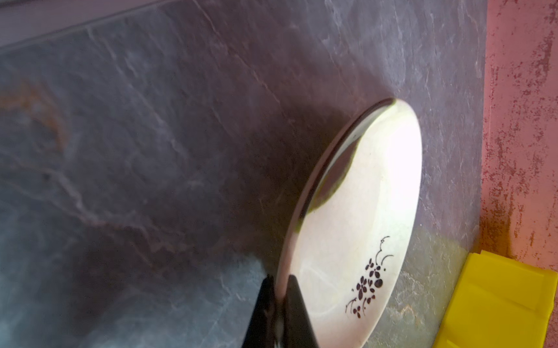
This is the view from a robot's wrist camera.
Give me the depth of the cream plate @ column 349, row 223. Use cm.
Approximately 14.5 centimeters
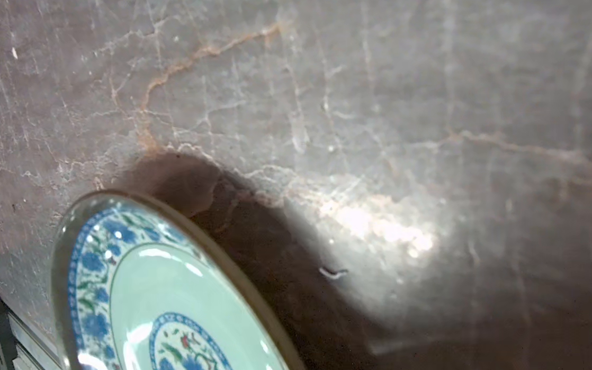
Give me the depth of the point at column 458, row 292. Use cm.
Approximately 7.1 centimeters
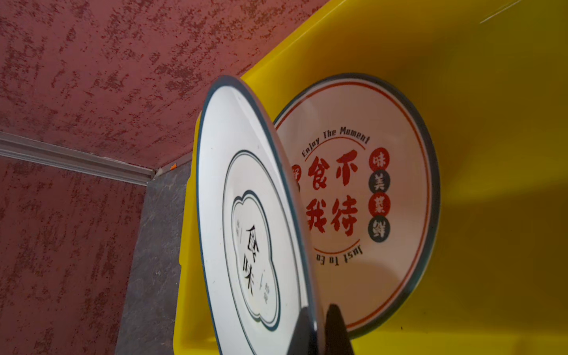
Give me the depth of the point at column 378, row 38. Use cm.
Approximately 21.9 centimeters
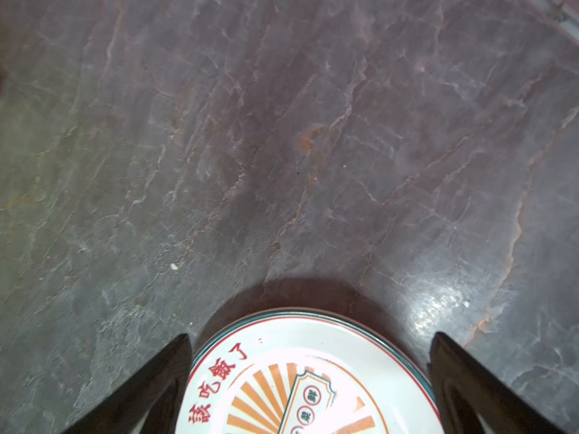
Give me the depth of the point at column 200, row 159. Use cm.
Approximately 18.1 centimeters
